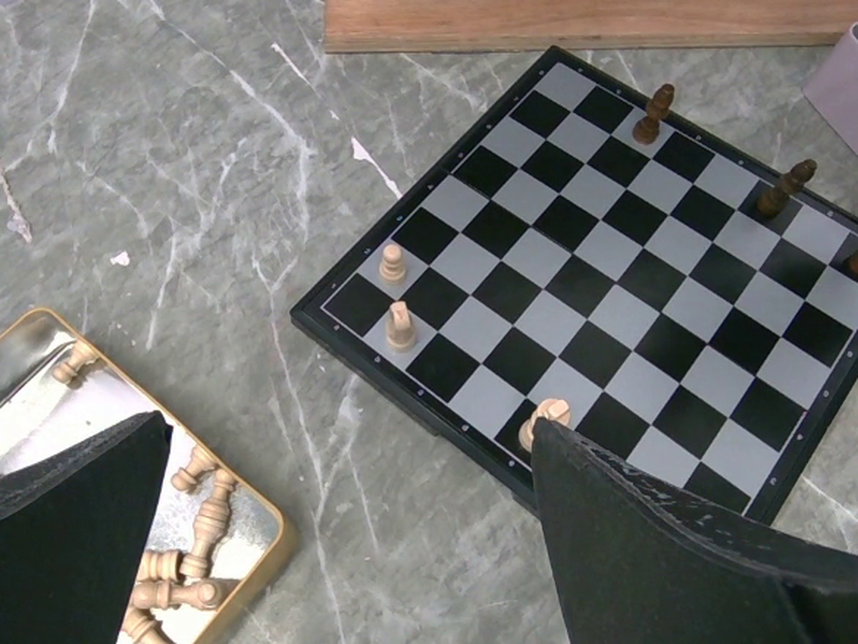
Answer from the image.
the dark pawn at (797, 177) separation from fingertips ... 36.3 cm
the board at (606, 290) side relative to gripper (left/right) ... Right
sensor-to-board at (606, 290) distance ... 38.4 cm
